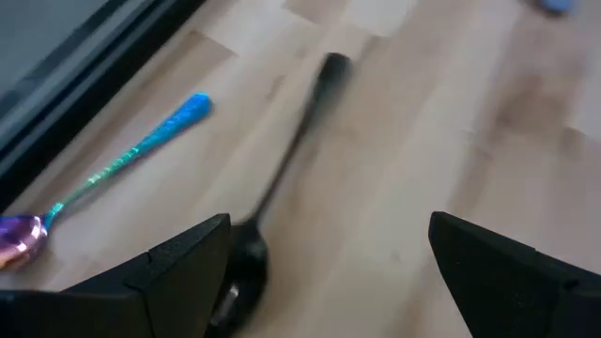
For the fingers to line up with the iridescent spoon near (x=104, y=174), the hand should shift five inches left.
